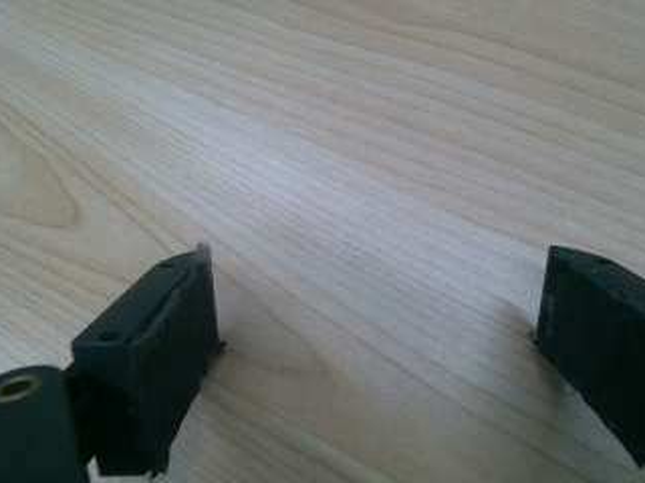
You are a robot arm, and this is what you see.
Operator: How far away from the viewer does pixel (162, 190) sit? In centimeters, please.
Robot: 15.3 centimeters
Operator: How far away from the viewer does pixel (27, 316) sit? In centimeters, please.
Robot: 13.6 centimeters
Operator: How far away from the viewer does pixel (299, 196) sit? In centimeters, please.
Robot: 14.8 centimeters
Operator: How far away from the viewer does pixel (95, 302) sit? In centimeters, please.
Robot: 13.6 centimeters
